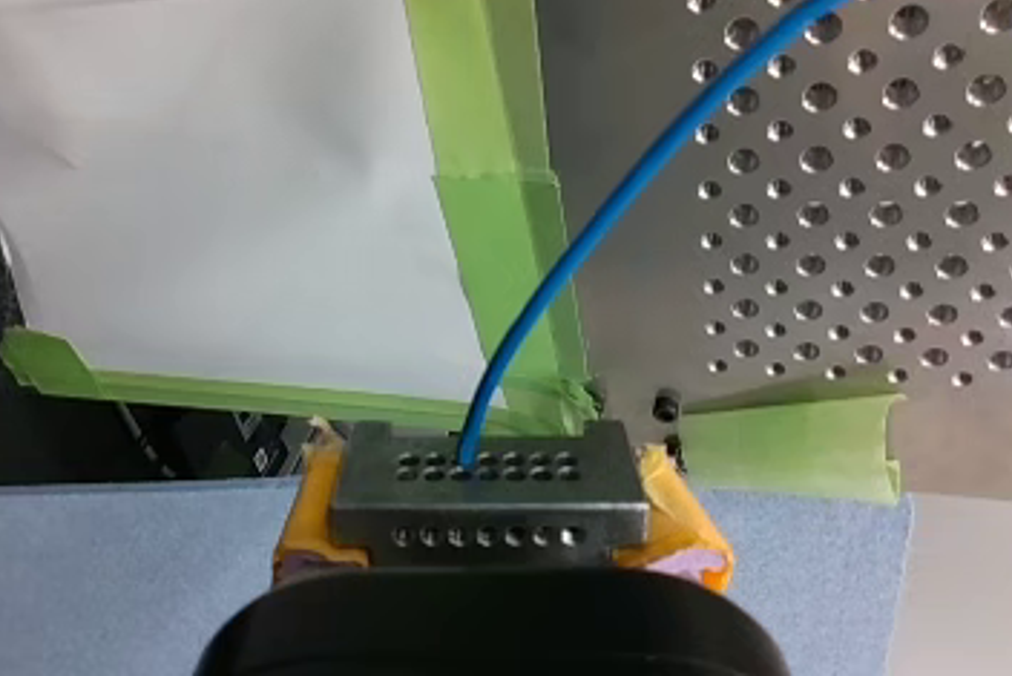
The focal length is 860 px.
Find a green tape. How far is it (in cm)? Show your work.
Pixel: (809, 447)
Endpoints: (685, 448), (884, 448)
Size in the image = 884 - 685 = 199 px
Actual size ~ 7.3 cm
Distance from the camera = focal length * actual size / size in the image = 860 * 7.3 / 199 = 31.5 cm
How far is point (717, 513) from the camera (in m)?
0.394
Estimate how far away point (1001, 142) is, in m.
0.232
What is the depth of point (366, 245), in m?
0.331
